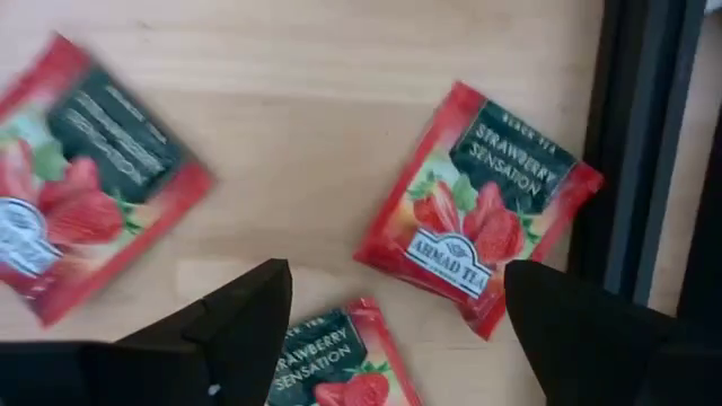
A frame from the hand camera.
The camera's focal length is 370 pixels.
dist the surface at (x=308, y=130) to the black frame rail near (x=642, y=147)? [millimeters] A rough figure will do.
119
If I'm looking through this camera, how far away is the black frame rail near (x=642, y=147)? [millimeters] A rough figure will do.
129
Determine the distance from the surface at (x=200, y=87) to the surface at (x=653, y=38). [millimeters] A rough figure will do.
152
